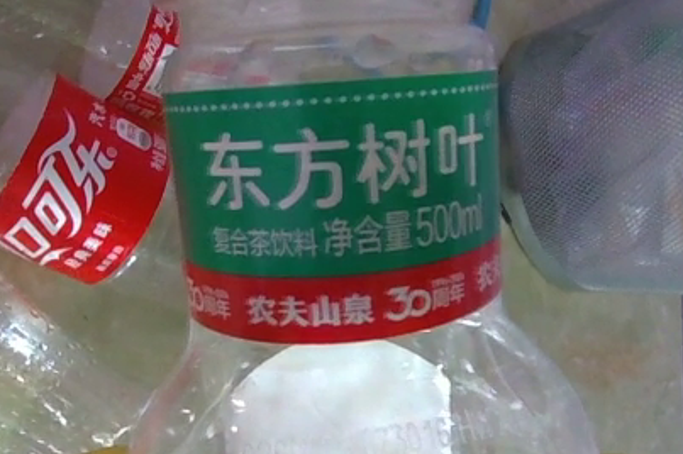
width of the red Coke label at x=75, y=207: 44 millimeters
